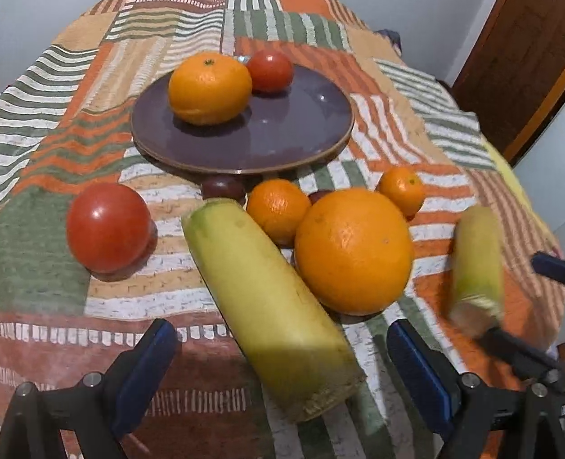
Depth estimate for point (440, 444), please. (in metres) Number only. 0.083
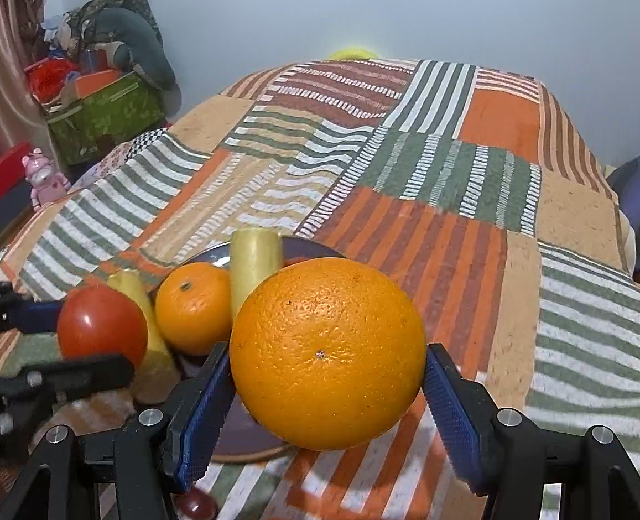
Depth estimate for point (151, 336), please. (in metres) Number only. 0.207
